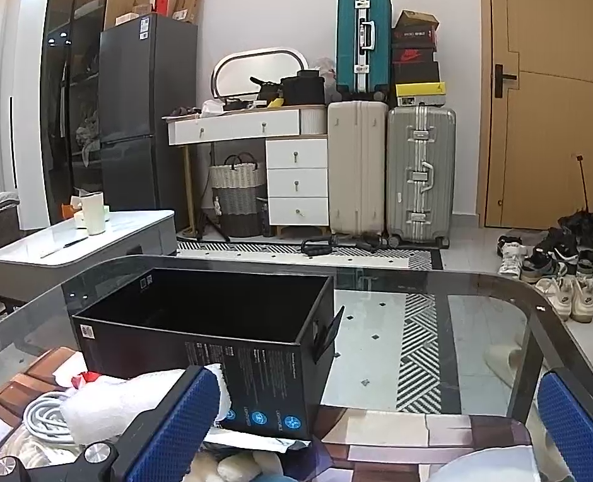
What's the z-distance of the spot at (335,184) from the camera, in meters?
2.008 meters.
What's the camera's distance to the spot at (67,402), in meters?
0.164 meters.
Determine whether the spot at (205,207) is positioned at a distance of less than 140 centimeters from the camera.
No.
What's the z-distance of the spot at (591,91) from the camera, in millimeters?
1783 millimeters.
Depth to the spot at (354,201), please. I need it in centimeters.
200.2 centimeters.
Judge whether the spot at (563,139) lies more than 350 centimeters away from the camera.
No.
